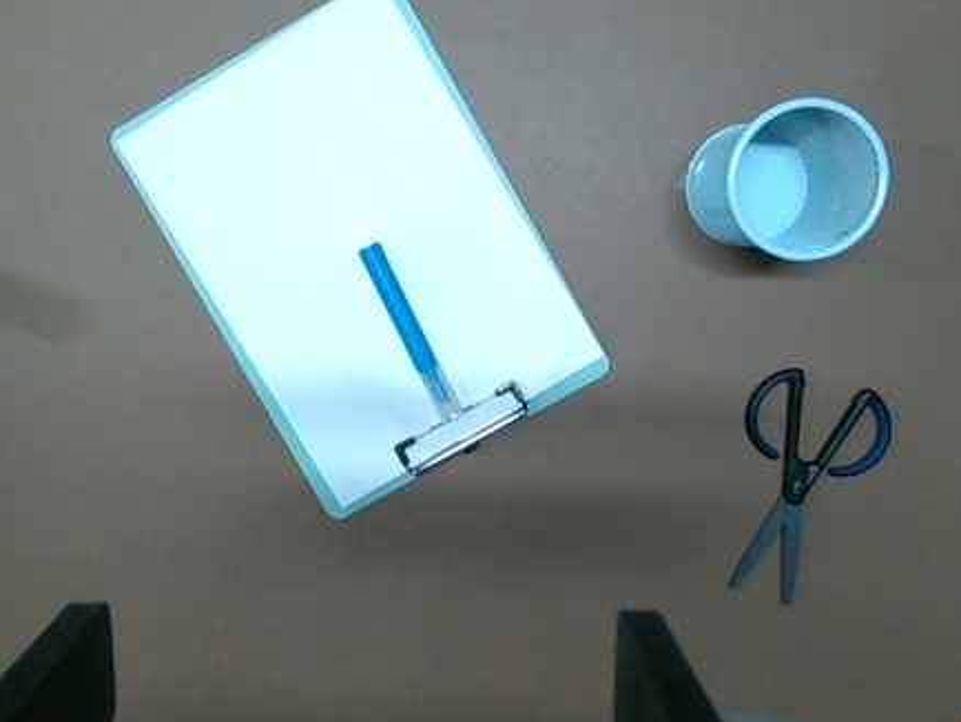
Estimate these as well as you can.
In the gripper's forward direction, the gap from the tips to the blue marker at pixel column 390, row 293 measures 415mm.
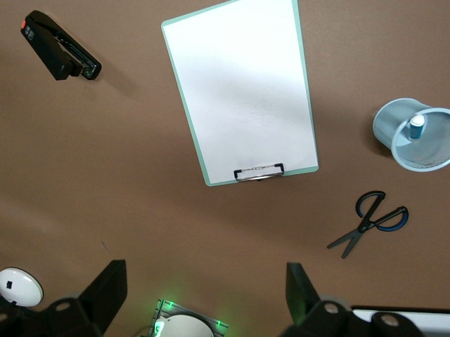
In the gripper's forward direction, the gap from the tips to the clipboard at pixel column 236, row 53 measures 319mm.
